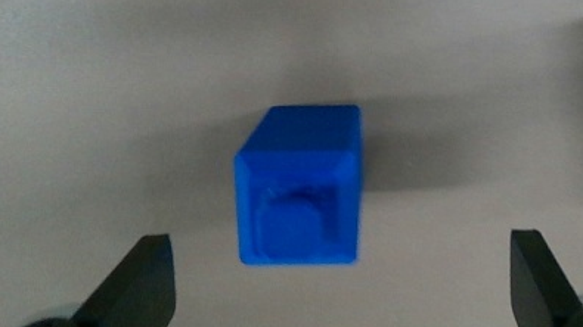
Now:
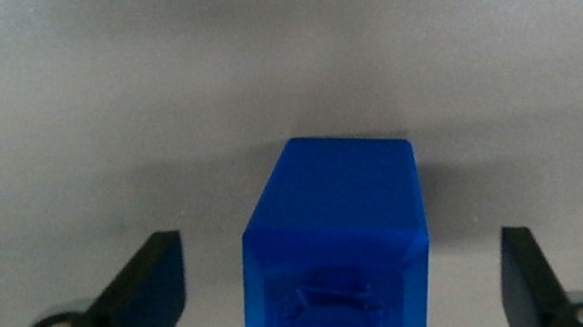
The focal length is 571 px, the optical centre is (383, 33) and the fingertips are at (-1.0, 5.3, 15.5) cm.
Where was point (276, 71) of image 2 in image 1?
[259, 58]
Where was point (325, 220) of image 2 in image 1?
[288, 146]
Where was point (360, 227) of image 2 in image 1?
[310, 150]
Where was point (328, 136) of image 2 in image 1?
[299, 104]
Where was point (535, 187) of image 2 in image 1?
[454, 139]
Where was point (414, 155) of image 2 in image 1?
[361, 115]
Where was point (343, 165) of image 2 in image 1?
[306, 120]
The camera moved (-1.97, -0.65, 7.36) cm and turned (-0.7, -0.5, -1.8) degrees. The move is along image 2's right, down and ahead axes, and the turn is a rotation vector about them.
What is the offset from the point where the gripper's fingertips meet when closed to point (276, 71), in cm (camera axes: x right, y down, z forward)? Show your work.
Match in image 1: (259, 58)
Lens distortion: small
With the camera's turn undone = (259, 58) rotated by (0.7, 0.5, 1.8) degrees = (264, 47)
Parallax in y = 47 - 71 = -24 px
Pixels from centre = 47 - 33 = 14 px
Depth = (focal length * move down - pixels from centre * move ahead) / parallax = (571 * (-0.65) - 14 * 7.36) / (-24) = (-371.15 - 103.04) / (-24) = -474.19 / (-24) = 19.8 cm
Right of the camera = (x - centre x) * depth / focal length = (276 - 383) * 19.8 / 571 = -3.7 cm
Down from the camera = (y - centre y) * depth / focal length = (71 - 33) * 19.8 / 571 = 1.3 cm
From the fingertips = (right, down, depth) - fingertips = (-3.7, 1.3, 19.8) - (-1.0, 5.3, 15.5) = (-2.7, -4.0, 4.3) cm
Would the fingertips close on that exact spot? no
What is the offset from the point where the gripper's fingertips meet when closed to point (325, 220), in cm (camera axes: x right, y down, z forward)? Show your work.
Match in image 1: (288, 146)
Lens distortion: small
With the camera's turn undone = (288, 146) rotated by (0.7, 0.5, 1.8) degrees = (290, 136)
Parallax in y = 136 - 220 = -84 px
Pixels from centre = 136 - 33 = 103 px
Depth = (focal length * move down - pixels from centre * move ahead) / parallax = (571 * (-0.65) - 103 * 7.36) / (-84) = (-371.15 - 758.08) / (-84) = -1129.23 / (-84) = 13.4 cm
Right of the camera = (x - centre x) * depth / focal length = (325 - 383) * 13.4 / 571 = -1.4 cm
Down from the camera = (y - centre y) * depth / focal length = (220 - 33) * 13.4 / 571 = 4.4 cm
From the fingertips = (right, down, depth) - fingertips = (-1.4, 4.4, 13.4) - (-1.0, 5.3, 15.5) = (-0.4, -0.9, -2.1) cm
Would the fingertips close on that exact spot? maybe
